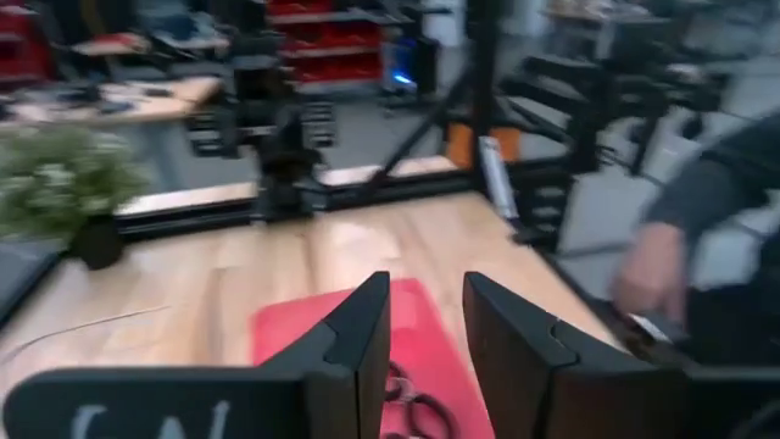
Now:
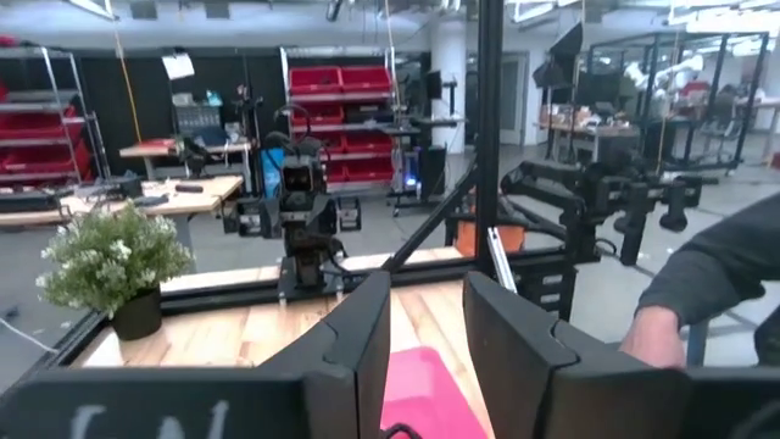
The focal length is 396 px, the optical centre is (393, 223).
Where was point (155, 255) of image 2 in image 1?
[103, 178]
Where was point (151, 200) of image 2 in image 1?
[115, 107]
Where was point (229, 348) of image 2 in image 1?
[203, 276]
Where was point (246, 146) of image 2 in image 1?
[218, 41]
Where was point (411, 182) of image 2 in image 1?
[402, 79]
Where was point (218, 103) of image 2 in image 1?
out of view
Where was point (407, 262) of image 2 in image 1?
[394, 175]
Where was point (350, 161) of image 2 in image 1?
[334, 57]
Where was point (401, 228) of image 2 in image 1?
[392, 130]
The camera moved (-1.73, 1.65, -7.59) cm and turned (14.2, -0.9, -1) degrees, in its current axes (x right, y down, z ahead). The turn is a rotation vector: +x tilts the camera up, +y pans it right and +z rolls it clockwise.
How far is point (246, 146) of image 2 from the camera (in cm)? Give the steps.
In image 1: (218, 41)
Lens distortion: small
Without the rotation = (218, 41) rotated by (-14.2, 0.9, 1) degrees = (241, 148)
Disparity in x = 241 - 246 = -5 px, too small to triangulate
Depth ≈ 398.0 cm
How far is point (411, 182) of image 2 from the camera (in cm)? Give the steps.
In image 1: (402, 79)
Lens distortion: small
Without the rotation = (402, 79) rotated by (-14.2, 0.9, 1) degrees = (409, 183)
Disparity in x = 409 - 411 = -2 px, too small to triangulate
Depth ≈ 460.5 cm
